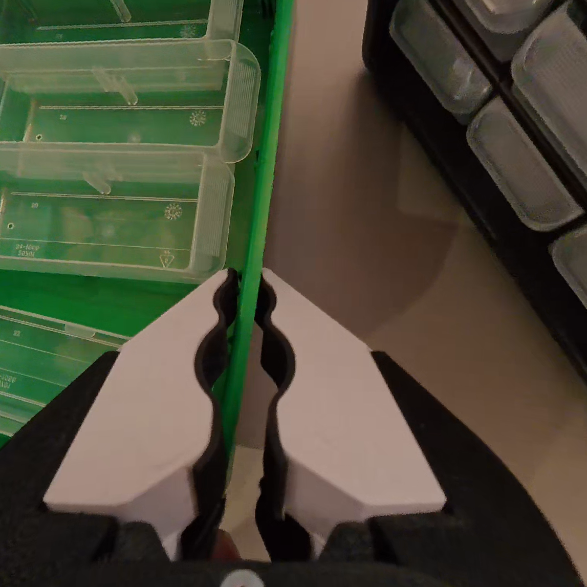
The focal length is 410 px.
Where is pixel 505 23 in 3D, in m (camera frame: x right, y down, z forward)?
(0.063, -0.083, 0.139)

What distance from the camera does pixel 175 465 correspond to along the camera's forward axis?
0.216ft

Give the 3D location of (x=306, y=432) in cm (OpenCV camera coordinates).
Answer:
(0.2, 2.5, 7.5)

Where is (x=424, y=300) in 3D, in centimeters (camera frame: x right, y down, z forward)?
(6.7, 0.4, 22.8)

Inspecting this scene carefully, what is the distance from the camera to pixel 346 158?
0.783ft

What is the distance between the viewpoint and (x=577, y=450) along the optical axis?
215 millimetres

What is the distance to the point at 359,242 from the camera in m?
0.233

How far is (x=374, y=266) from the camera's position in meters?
0.232

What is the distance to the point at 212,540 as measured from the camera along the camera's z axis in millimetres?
192

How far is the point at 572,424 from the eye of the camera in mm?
217

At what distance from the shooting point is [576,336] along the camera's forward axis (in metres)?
0.200

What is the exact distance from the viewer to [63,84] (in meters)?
0.212
